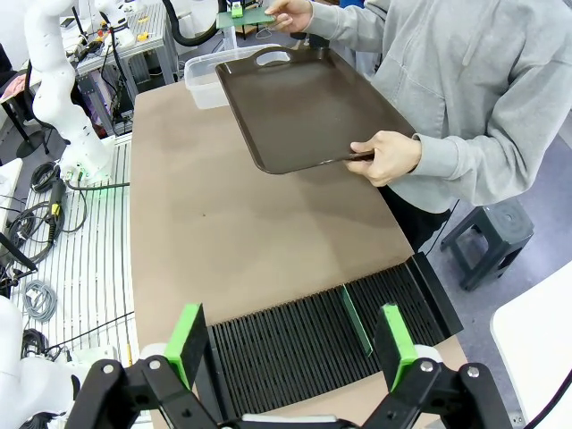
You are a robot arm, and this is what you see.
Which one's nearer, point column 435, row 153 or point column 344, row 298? point column 435, row 153
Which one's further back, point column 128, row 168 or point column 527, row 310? point column 128, row 168
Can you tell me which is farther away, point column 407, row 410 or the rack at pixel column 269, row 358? rack at pixel column 269, row 358
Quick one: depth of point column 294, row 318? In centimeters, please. 56.3
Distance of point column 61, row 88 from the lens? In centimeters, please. 69.7
